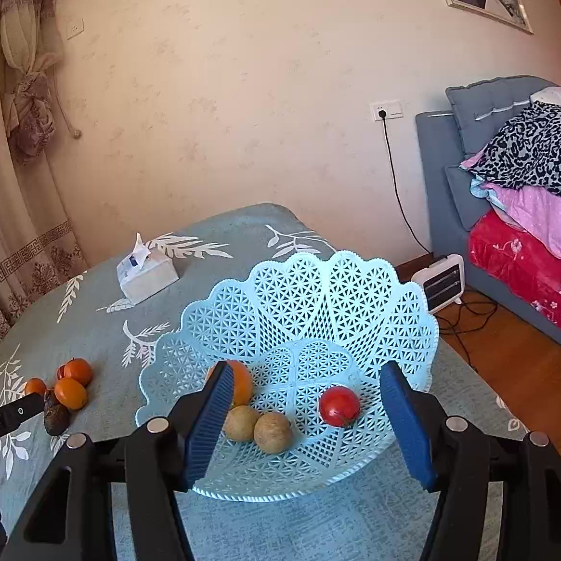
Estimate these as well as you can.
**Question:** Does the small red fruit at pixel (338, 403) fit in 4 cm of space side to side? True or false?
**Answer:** true

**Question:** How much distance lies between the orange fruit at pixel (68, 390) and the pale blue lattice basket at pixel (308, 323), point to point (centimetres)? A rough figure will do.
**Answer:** 28

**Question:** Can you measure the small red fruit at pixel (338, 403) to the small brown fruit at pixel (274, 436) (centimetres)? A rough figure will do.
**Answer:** 5

